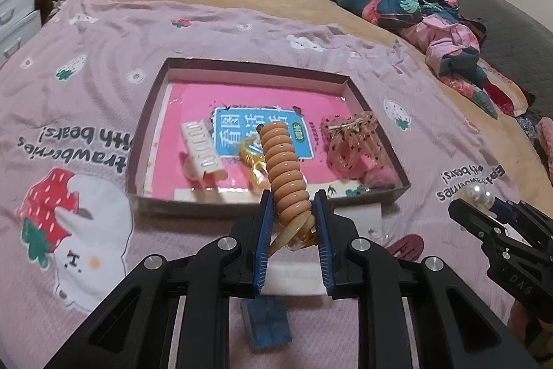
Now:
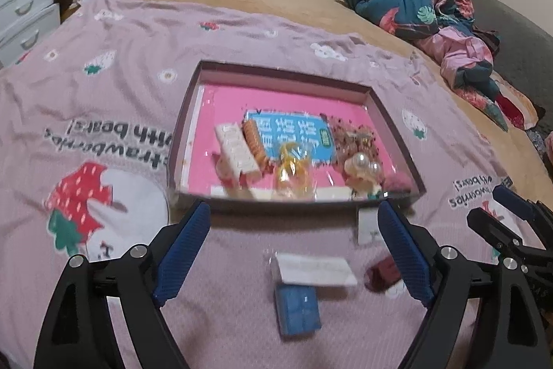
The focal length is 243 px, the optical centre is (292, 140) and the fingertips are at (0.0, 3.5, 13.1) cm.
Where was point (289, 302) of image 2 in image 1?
[254, 314]
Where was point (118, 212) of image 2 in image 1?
[84, 219]
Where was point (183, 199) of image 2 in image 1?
[143, 204]
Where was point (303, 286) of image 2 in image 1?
[270, 296]
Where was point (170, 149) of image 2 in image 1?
[131, 151]
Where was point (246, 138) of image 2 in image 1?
[212, 136]
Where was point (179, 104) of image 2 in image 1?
[142, 104]
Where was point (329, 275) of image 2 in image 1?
[300, 284]
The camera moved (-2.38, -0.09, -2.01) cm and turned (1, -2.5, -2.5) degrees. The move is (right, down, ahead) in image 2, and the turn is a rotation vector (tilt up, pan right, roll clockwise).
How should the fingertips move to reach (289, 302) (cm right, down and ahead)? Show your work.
In image 1: (254, 314)
Lens distortion: too large to triangulate
Estimated depth ~ 16.0 cm
Right of the camera ~ -0.3 cm
Down from the camera ~ 12.8 cm
From the fingertips = (right, down, depth) - fingertips = (-0.3, 12.8, 16.0) - (0.0, 3.5, 13.1) = (-0.3, 9.3, 2.9) cm
Would the fingertips close on that exact spot? no
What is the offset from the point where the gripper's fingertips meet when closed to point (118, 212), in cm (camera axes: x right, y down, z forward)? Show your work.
In image 1: (84, 219)
Lens distortion: too large to triangulate
Estimated depth ~ 18.4 cm
Right of the camera ~ -17.0 cm
Down from the camera ~ 7.0 cm
From the fingertips = (right, down, depth) - fingertips = (-17.0, 7.0, 18.4) - (0.0, 3.5, 13.1) = (-17.0, 3.5, 5.3) cm
Would the fingertips close on that exact spot? no
